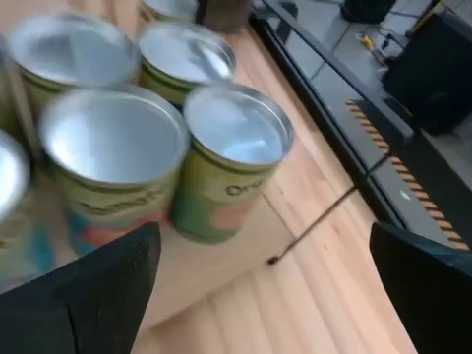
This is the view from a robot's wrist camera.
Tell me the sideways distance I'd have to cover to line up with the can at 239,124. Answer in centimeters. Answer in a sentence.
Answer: Relative to the jaws, the side-to-side position of the can at 239,124 is 1.1 cm left.
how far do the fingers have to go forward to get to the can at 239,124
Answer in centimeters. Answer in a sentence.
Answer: For the fingertips to be even with the can at 239,124, the arm must advance 9.6 cm.
